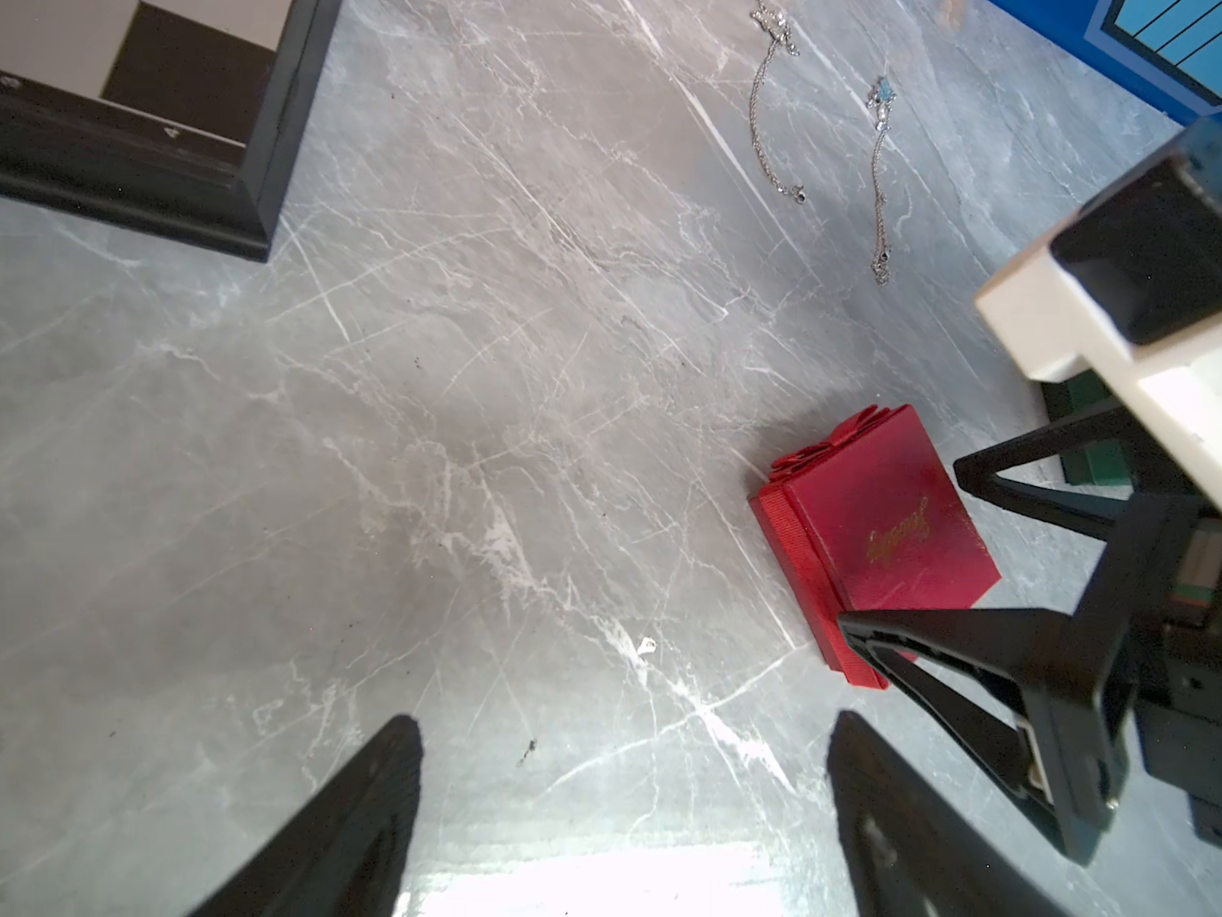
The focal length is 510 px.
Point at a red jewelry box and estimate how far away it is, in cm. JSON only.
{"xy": [861, 510], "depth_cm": 21.4}
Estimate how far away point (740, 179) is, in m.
0.283
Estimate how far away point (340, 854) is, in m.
0.067
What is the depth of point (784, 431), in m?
0.254
